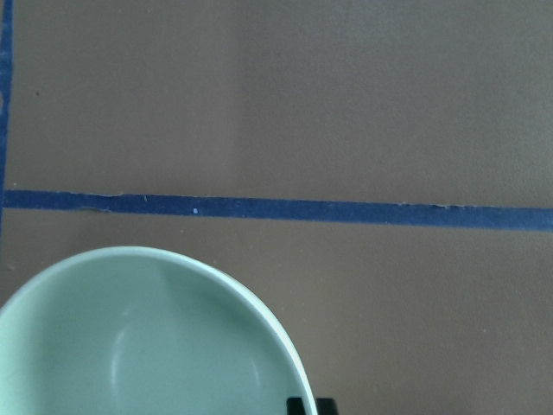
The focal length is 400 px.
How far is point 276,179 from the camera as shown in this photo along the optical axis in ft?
0.643

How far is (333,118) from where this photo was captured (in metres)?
0.194

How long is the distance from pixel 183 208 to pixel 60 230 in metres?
0.068

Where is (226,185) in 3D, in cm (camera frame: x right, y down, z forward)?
(-2.5, -1.0, 19.9)

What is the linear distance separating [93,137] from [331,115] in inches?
4.88

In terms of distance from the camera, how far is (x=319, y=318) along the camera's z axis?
0.190 meters

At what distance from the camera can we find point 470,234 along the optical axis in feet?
0.601

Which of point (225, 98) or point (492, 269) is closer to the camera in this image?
point (492, 269)

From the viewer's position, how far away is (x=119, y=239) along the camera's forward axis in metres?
0.205

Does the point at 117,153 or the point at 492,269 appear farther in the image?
the point at 117,153

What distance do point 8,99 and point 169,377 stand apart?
17.2 centimetres

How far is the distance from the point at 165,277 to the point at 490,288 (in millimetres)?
149

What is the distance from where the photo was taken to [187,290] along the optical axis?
18.8 cm

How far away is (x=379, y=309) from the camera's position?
0.187m

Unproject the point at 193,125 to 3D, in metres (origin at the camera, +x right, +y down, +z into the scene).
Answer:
(-0.043, -0.041, 0.203)

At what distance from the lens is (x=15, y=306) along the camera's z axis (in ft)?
0.581

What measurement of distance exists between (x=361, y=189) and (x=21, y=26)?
205 mm

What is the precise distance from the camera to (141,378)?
0.630ft

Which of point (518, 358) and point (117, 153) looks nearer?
point (518, 358)

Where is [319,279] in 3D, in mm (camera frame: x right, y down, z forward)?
(20, 35, 191)

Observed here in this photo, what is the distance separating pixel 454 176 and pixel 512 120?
0.036 m
